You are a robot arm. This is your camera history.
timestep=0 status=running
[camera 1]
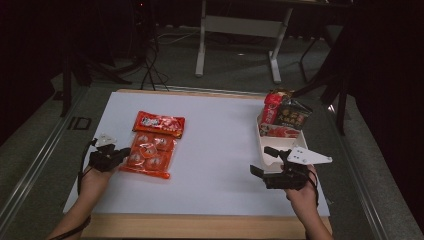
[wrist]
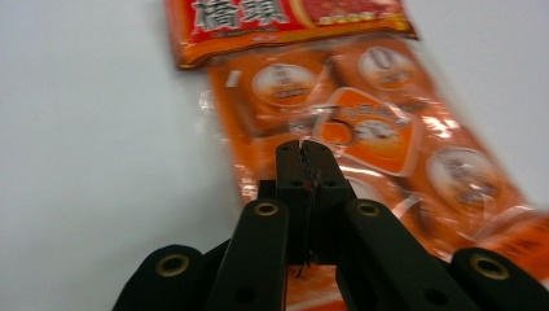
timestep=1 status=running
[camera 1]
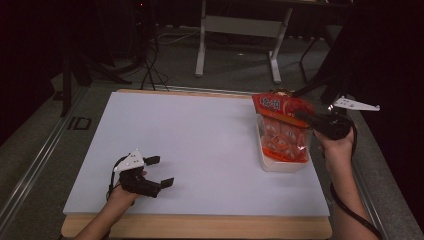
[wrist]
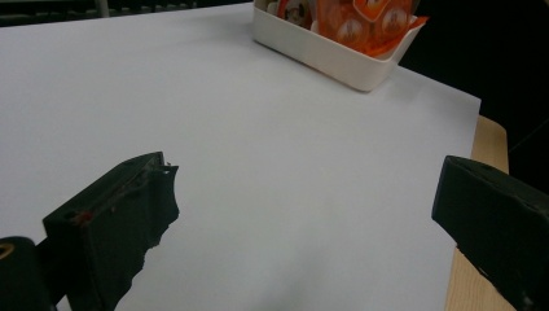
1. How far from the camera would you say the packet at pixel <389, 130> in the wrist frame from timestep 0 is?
0.150 metres
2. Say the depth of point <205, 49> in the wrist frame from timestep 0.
0.188 metres
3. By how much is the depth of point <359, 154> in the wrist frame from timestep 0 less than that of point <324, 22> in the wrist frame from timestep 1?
0.250 metres
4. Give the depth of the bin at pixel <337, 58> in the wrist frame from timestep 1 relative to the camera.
0.382 metres
